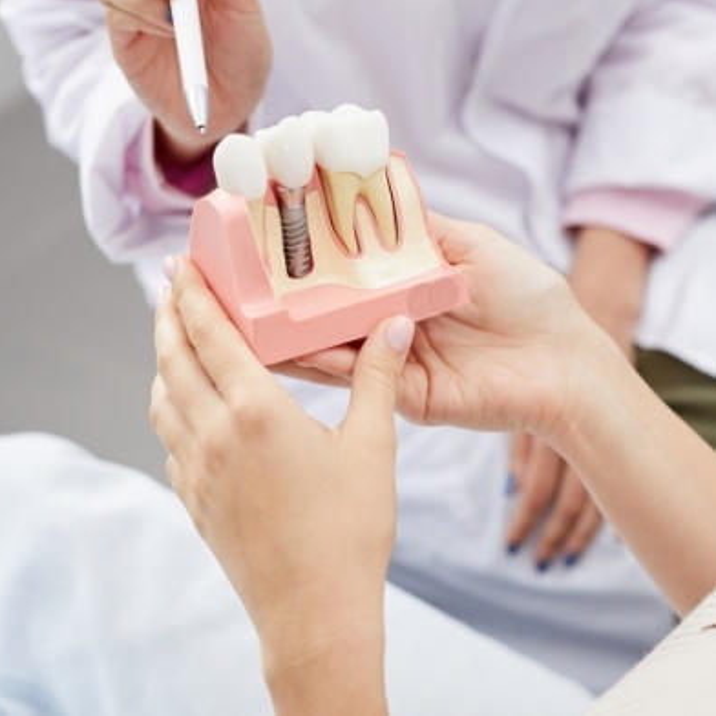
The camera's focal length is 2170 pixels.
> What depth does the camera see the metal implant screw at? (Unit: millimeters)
roughly 806 mm
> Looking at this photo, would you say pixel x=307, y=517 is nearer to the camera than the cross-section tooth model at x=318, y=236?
yes
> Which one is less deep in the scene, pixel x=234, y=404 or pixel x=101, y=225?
pixel x=234, y=404
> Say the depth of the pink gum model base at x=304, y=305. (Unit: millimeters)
roughly 792 mm
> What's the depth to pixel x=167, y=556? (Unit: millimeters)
roughly 909 mm
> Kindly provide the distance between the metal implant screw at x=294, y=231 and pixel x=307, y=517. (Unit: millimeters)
roughly 136 mm
